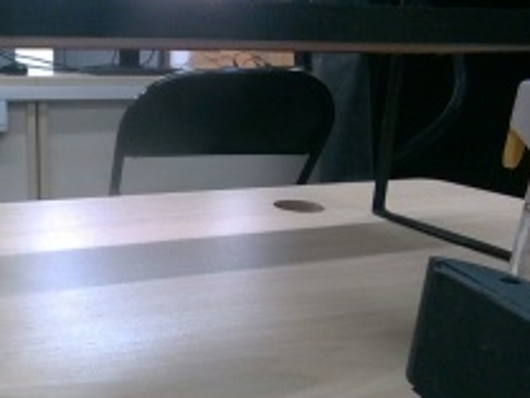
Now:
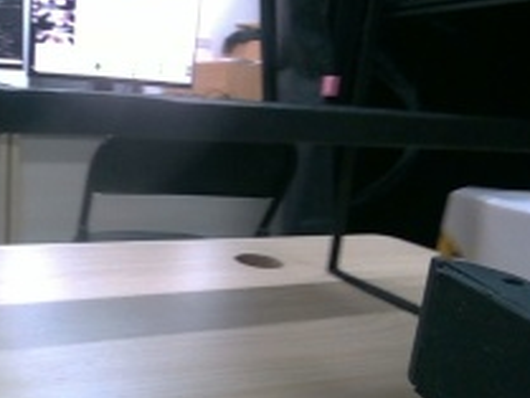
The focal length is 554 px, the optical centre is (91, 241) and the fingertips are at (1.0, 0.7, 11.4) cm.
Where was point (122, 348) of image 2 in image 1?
[160, 287]
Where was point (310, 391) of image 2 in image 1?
[360, 321]
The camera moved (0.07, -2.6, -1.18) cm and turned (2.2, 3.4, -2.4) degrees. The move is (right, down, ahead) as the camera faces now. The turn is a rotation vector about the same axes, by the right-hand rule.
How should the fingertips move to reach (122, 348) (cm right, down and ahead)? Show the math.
Match in image 1: (160, 287)
Lens distortion: small
Corrected for the turn = (160, 287) rotated by (-2.2, -3.4, 2.4) degrees = (125, 310)
Disparity in y = 310 - 348 = -38 px
Pixels from centre = 310 - 241 = 69 px
Depth = (focal length × move down - pixels from centre × move ahead) / disparity = (554 × (-2.6) - 69 × (-1.18)) / (-38) = (-1440.4 - (-81.42)) / (-38) = -1358.98 / (-38) = 35.8 cm
Right of the camera = (x - centre x) × depth / focal length = (122 - 91) × 35.8 / 554 = 2.0 cm
Down from the camera = (y - centre y) × depth / focal length = (348 - 241) × 35.8 / 554 = 6.9 cm
From the fingertips = (right, down, depth) - fingertips = (2.0, 6.9, 35.8) - (1.0, 0.7, 11.4) = (1.0, 6.2, 24.4) cm
Between the fingers? no
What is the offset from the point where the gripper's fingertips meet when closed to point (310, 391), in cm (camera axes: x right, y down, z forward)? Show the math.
Match in image 1: (360, 321)
Lens distortion: small
Corrected for the turn = (360, 321) rotated by (-2.2, -3.4, 2.4) degrees = (318, 351)
Disparity in y = 351 - 391 = -40 px
Pixels from centre = 351 - 241 = 110 px
Depth = (focal length × move down - pixels from centre × move ahead) / disparity = (554 × (-2.6) - 110 × (-1.18)) / (-40) = (-1440.4 - (-129.8)) / (-40) = -1310.6 / (-40) = 32.8 cm
Right of the camera = (x - centre x) × depth / focal length = (310 - 91) × 32.8 / 554 = 13.0 cm
Down from the camera = (y - centre y) × depth / focal length = (391 - 241) × 32.8 / 554 = 8.9 cm
From the fingertips = (right, down, depth) - fingertips = (13.0, 8.9, 32.8) - (1.0, 0.7, 11.4) = (12.0, 8.2, 21.4) cm
Between the fingers? no
